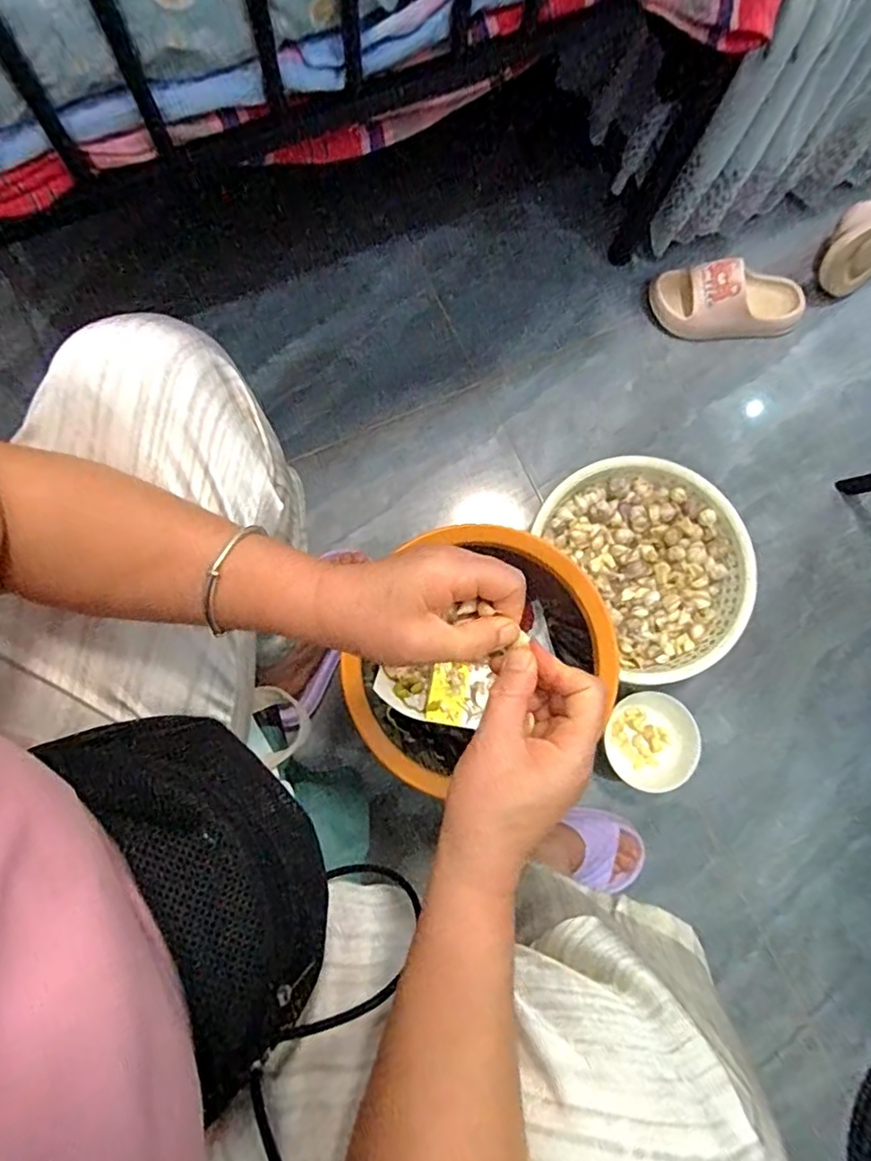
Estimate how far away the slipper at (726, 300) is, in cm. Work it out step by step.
Opposite edges: (648, 303), (805, 294)
Physical span across the line of sight ≈ 24.0 cm
Span in the image = √((805 − 648)² + (303 − 294)²) = 157 px
Focal length ≈ 590 px
Distance = focal length × physical span ÷ span in the image = 590 × 24.0 ÷ 157 = 90.2 cm
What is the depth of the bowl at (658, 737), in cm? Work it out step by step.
Opposite edges: (652, 691), (652, 794)
Physical span across the line of sight ≈ 13.7 cm
Span in the image = 794 − 691 = 103 px
Distance = focal length × physical span ÷ span in the image = 590 × 13.7 ÷ 103 = 78.5 cm
